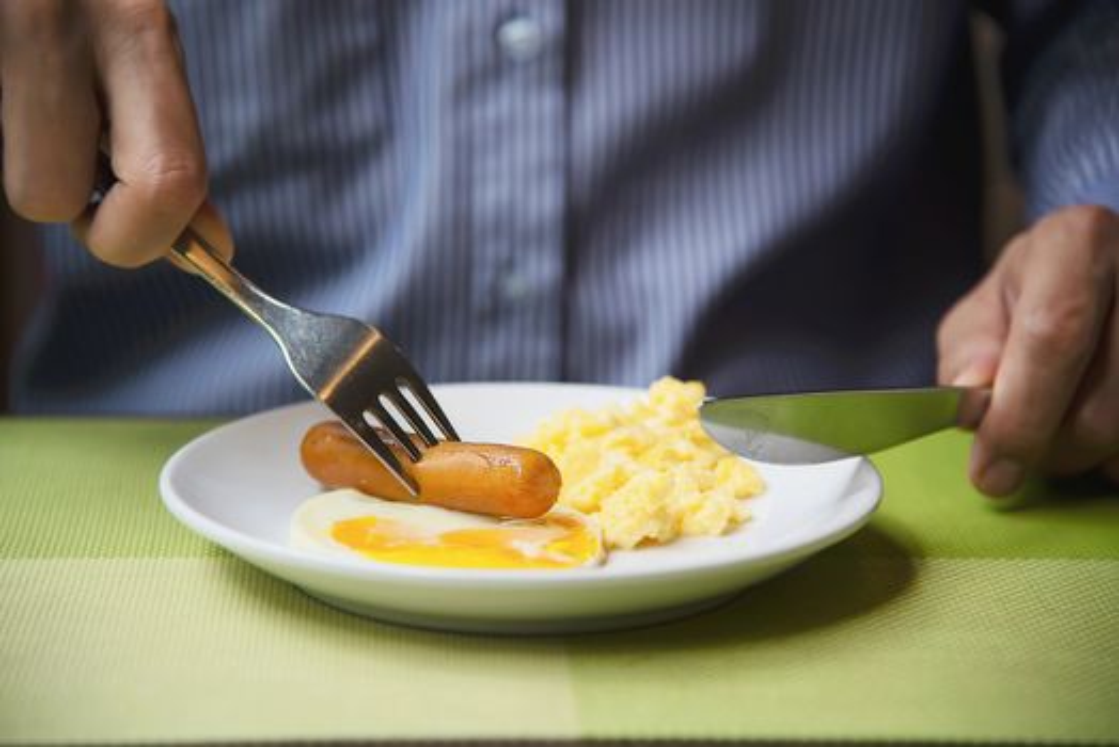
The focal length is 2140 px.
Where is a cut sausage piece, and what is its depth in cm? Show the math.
Position in the image: (438, 472)
Endpoints: (300, 453), (558, 489)
Apparent span = √((558 - 300)² + (489 - 453)²) = 260 px
Physical span ≈ 7.6 cm
Distance from the camera = focal length · physical span / apparent span = 2140 · 7.6 / 260 = 62.6 cm
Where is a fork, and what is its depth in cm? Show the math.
Position in the image: (327, 359)
Endpoints: (101, 171), (434, 444)
Apparent span = √((434 - 101)² + (444 - 171)²) = 431 px
Physical span ≈ 13.2 cm
Distance from the camera = focal length · physical span / apparent span = 2140 · 13.2 / 431 = 65.5 cm
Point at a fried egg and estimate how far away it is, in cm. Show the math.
Position in the image: (443, 534)
Endpoints: (291, 523), (603, 549)
Apparent span = √((603 - 291)² + (549 - 523)²) = 313 px
Physical span ≈ 8.9 cm
Distance from the camera = focal length · physical span / apparent span = 2140 · 8.9 / 313 = 60.8 cm
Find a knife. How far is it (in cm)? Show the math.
Position in the image: (836, 421)
Endpoints: (707, 432), (985, 408)
Apparent span = √((985 - 707)² + (432 - 408)²) = 279 px
Physical span ≈ 8.6 cm
Distance from the camera = focal length · physical span / apparent span = 2140 · 8.6 / 279 = 66.0 cm
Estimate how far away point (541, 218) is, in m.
0.835
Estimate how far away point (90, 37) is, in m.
0.663
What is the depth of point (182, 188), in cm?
64.4
